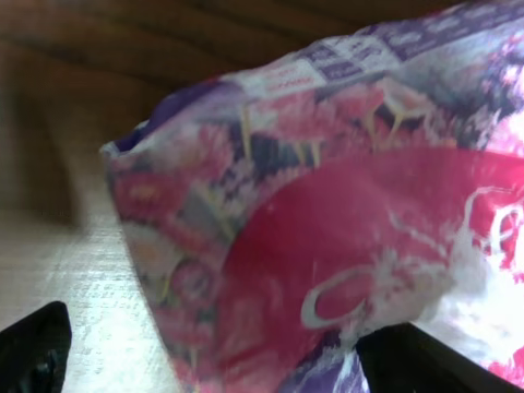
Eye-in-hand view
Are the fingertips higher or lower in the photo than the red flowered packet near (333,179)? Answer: lower
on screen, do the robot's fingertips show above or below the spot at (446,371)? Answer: above
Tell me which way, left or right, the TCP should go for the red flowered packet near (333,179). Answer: right
